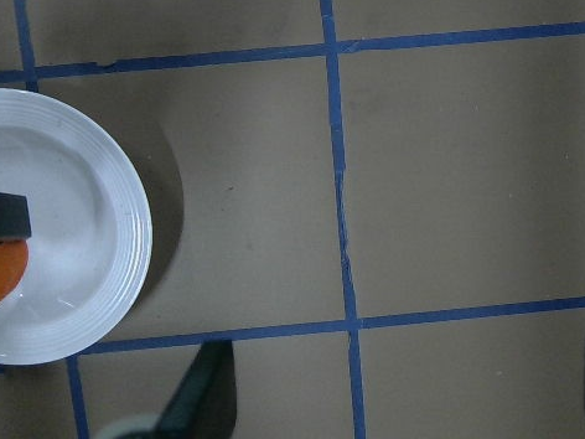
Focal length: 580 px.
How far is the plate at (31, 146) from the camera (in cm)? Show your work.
Physical size ≈ 20.8 cm
Edge pixels: (57, 101), (57, 359)
Size in the image = 359 - 101 = 258 px
Depth = focal length · physical size / size in the image = 580 · 20.8 / 258 = 46.8 cm
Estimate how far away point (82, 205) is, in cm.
47.6
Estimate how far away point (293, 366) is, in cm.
50.8
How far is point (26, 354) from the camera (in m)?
0.464
